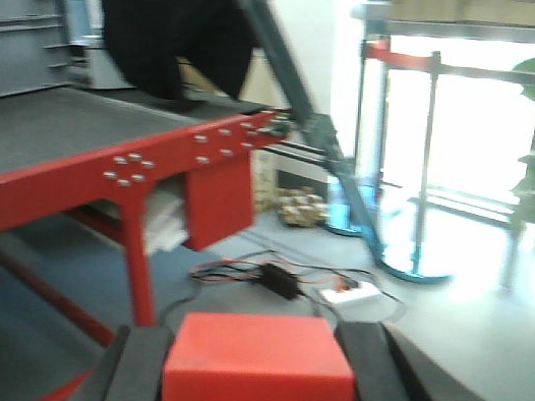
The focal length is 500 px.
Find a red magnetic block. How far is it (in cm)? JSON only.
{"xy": [258, 387], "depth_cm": 8.6}
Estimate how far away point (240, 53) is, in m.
1.375
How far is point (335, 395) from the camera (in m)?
0.087
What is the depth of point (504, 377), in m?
1.559
